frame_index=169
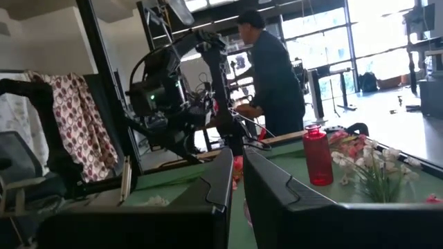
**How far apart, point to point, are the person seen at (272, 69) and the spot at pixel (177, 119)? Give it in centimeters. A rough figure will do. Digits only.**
92

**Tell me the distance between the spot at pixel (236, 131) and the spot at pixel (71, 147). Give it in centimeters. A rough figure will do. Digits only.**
268

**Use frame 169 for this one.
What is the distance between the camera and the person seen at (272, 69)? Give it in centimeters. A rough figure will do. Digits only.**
133

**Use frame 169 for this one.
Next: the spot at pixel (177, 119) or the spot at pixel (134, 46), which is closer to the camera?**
spot at pixel (177, 119)

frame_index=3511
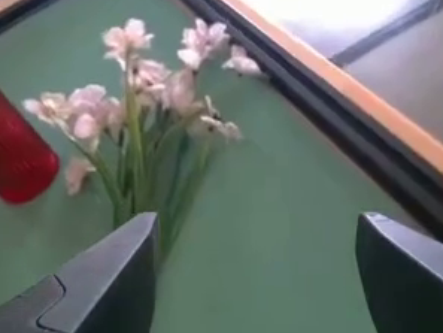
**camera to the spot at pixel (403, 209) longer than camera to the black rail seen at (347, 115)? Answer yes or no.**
no

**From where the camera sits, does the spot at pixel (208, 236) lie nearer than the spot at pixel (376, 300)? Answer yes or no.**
no

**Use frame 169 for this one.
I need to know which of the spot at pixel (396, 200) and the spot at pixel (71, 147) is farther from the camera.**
spot at pixel (71, 147)

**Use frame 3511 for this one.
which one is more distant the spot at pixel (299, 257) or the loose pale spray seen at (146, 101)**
loose pale spray seen at (146, 101)

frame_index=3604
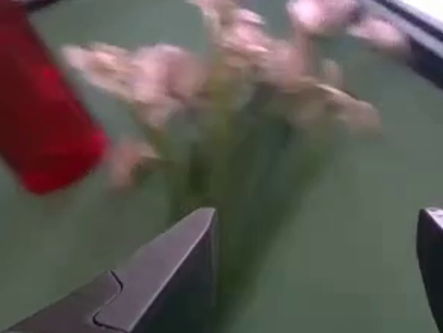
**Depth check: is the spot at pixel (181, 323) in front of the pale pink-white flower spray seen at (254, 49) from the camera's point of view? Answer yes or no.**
yes

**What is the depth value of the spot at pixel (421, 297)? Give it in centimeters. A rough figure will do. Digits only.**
15

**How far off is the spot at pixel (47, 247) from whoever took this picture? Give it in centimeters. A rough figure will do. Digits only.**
23

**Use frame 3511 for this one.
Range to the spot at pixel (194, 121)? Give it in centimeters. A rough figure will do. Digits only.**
32

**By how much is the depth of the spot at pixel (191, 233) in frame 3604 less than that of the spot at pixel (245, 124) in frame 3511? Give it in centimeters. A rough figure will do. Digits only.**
23

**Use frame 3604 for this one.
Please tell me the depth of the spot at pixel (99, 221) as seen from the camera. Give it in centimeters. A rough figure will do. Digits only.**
24

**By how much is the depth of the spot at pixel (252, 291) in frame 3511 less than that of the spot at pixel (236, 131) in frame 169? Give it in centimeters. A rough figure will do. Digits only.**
51

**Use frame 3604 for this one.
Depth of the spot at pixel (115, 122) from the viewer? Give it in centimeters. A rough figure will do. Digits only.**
29

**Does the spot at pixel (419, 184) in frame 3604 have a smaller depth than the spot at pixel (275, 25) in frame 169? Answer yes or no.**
yes

